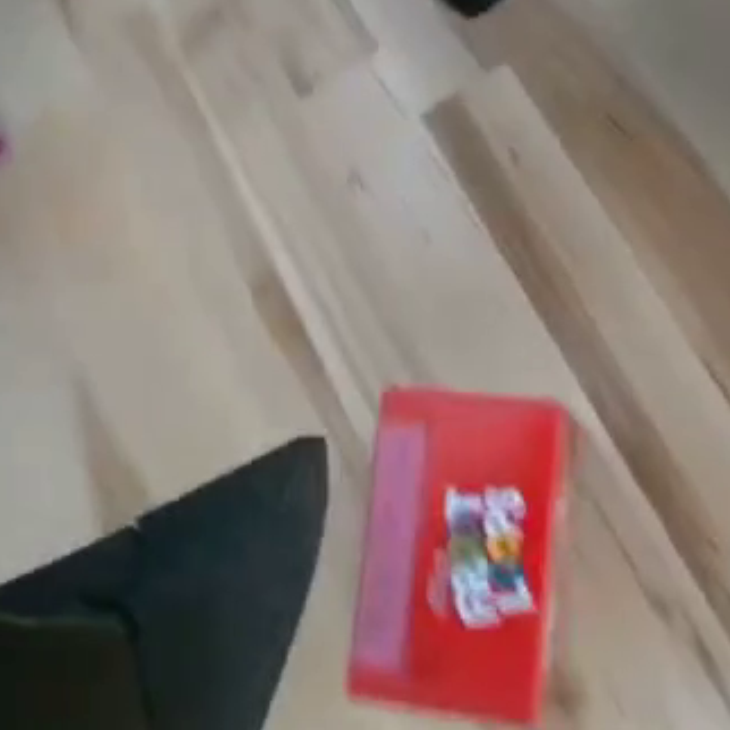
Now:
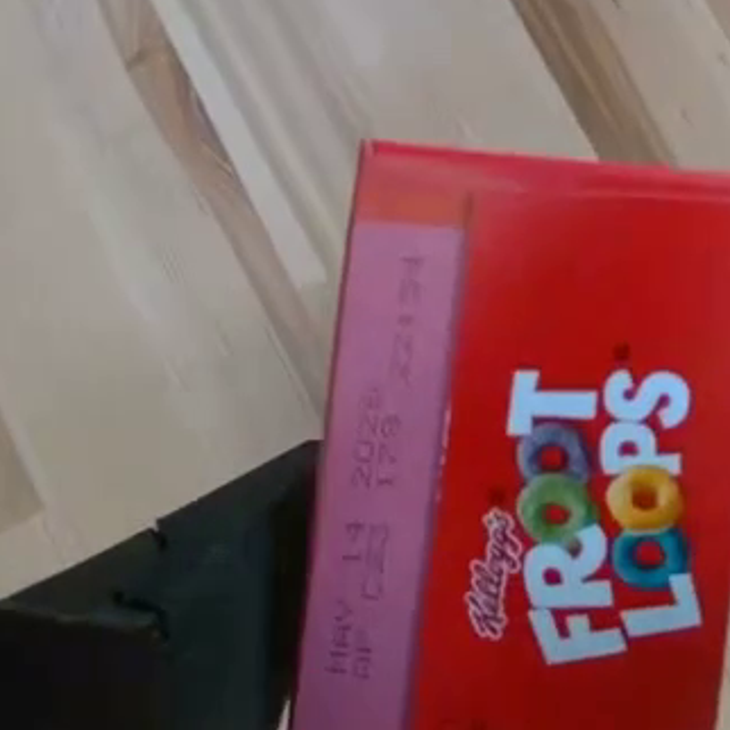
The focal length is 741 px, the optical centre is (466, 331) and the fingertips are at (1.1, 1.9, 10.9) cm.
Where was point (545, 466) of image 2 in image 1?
[460, 531]
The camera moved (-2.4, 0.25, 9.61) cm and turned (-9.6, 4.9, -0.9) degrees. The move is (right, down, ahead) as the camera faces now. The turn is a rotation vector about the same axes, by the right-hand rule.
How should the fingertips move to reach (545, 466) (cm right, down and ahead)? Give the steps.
Same point in image 1: (460, 531)
Lens distortion: small
With the camera's turn undone = (460, 531) rotated by (9.6, -4.9, 0.9) degrees = (395, 402)
Shift in x = 395 - 545 = -150 px
Pixels from centre = 395 - 466 = -71 px
Depth = (focal length * move right - pixels from centre * move ahead) / shift = (741 * (-2.4) - (-71) * 9.61) / (-150) = (-1778.4 - (-682.31)) / (-150) = -1096.09 / (-150) = 7.3 cm
Right of the camera = (x - centre x) * depth / focal length = (545 - 466) * 7.3 / 741 = 0.8 cm
Down from the camera = (y - centre y) * depth / focal length = (466 - 331) * 7.3 / 741 = 1.3 cm
From the fingertips = (right, down, depth) - fingertips = (0.8, 1.3, 7.3) - (1.1, 1.9, 10.9) = (-0.3, -0.6, -3.6) cm
Between the fingers? maybe
